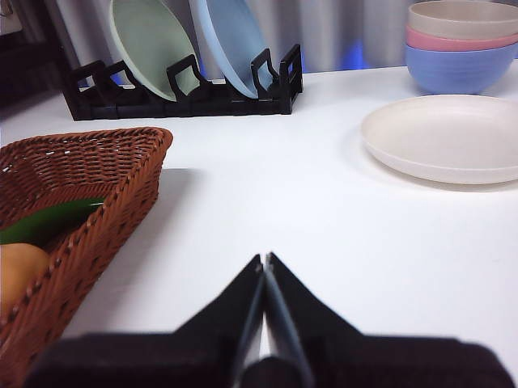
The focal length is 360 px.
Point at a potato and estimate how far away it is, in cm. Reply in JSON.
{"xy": [18, 271], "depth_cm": 22.3}
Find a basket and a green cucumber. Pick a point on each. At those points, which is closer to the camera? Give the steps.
Basket: at (90, 179), depth ≈ 41.0 cm
Green cucumber: at (48, 221), depth ≈ 31.5 cm
Compare the depths: 31.5 < 41.0
Closer to the camera: green cucumber
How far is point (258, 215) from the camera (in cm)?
34.7
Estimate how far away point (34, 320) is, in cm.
19.6
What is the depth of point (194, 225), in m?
0.34
